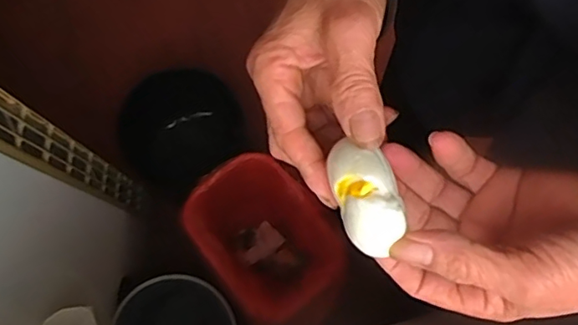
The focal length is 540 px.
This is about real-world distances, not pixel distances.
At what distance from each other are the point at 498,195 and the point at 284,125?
0.121 metres

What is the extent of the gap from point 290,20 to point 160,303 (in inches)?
35.45

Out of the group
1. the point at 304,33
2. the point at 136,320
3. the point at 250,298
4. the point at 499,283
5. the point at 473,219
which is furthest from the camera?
the point at 136,320

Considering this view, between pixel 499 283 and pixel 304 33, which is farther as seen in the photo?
pixel 304 33

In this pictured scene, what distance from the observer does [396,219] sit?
246mm

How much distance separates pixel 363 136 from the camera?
25.7cm

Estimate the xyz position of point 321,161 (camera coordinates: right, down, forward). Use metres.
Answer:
(0.017, 0.000, 0.279)

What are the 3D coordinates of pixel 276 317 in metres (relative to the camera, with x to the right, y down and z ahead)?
(-0.021, 0.251, 0.877)

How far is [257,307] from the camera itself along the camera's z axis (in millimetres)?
881

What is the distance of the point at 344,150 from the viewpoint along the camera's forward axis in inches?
10.30

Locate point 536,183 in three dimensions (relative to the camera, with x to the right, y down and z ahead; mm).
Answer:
(126, 11, 280)

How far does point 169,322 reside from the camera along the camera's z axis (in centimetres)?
106.8

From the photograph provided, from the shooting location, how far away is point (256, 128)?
51.03 inches

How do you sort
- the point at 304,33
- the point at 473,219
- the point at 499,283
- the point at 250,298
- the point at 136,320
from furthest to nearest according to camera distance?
1. the point at 136,320
2. the point at 250,298
3. the point at 473,219
4. the point at 304,33
5. the point at 499,283

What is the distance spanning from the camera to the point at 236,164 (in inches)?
37.17

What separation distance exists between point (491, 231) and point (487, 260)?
0.055 metres

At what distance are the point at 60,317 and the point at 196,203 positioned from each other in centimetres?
33.4

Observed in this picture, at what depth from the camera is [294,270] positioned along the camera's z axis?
1.081 m

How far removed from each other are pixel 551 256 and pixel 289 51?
0.502 feet

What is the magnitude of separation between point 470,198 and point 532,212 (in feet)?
0.113

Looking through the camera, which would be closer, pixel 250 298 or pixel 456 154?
pixel 456 154

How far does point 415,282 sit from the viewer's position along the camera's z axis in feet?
0.940

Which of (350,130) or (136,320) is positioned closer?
(350,130)
